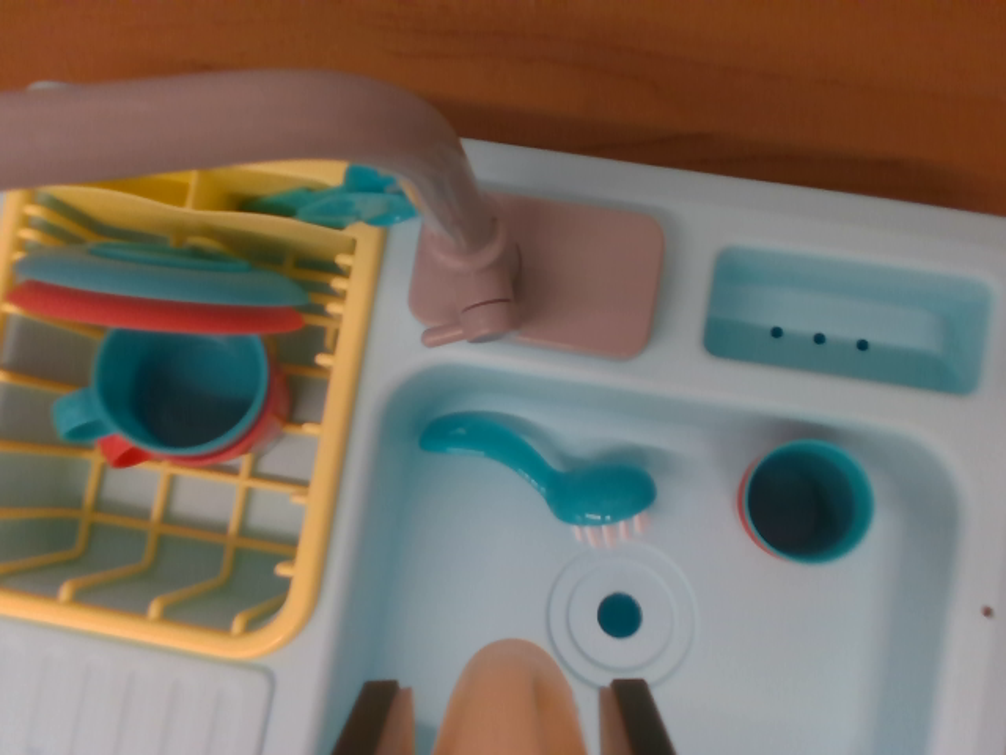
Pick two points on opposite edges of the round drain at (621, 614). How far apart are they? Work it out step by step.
Physical size ≈ 5.8 cm
Edges: (549, 617), (693, 612)
Size in the image = √((693 - 549)² + (617 - 612)²) = 144 px
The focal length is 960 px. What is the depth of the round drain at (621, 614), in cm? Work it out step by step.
Distance from the camera = focal length · physical size / size in the image = 960 · 5.8 / 144 = 38.7 cm
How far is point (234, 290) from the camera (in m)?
0.315
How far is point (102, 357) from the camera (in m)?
0.342
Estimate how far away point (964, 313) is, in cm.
34.8
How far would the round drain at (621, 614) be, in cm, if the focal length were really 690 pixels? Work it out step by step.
Distance from the camera = focal length · physical size / size in the image = 690 · 5.8 / 144 = 27.8 cm
